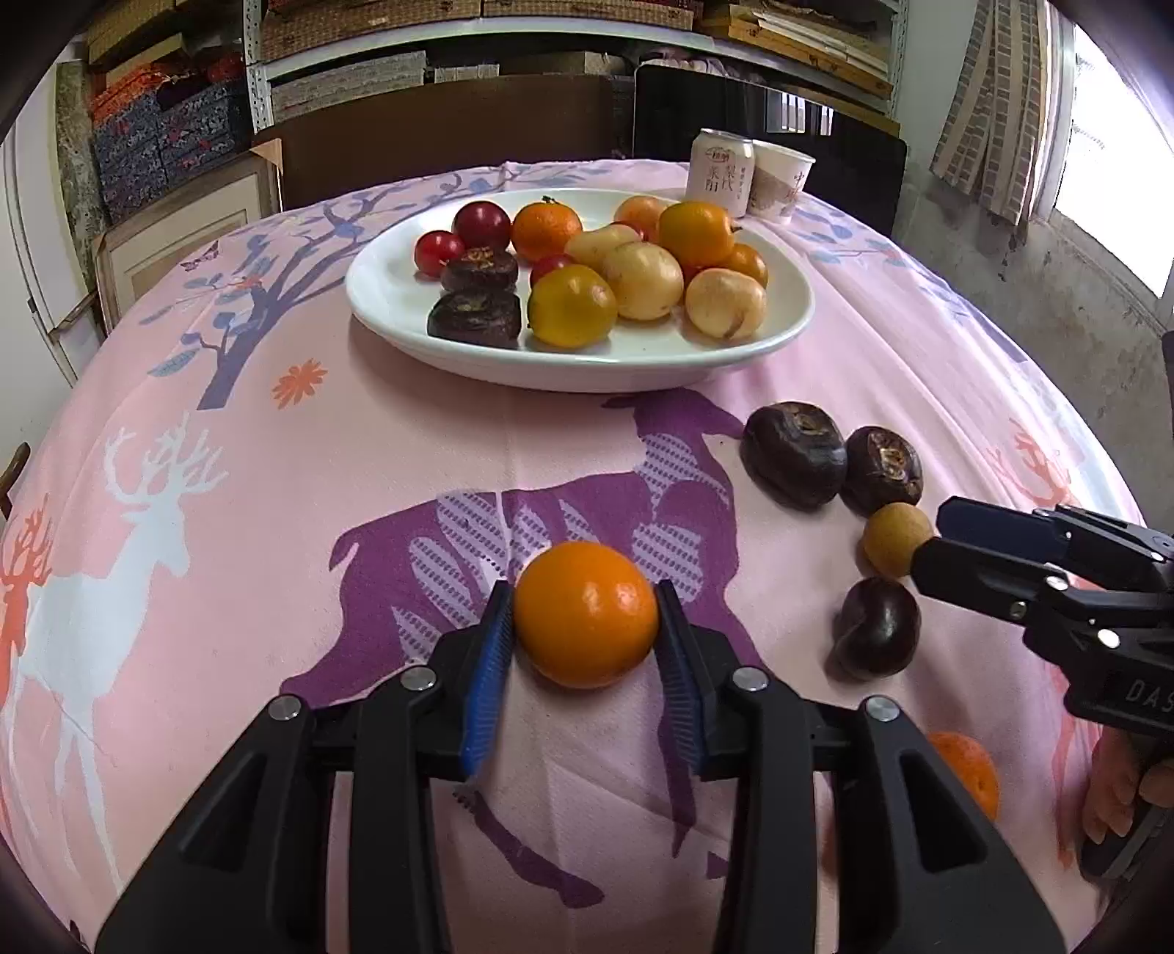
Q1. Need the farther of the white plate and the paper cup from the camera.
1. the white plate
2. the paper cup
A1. 2

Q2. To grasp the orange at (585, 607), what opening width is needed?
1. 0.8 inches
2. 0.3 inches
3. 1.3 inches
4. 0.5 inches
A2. 3

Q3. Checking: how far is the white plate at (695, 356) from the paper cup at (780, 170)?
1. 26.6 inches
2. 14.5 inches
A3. 2

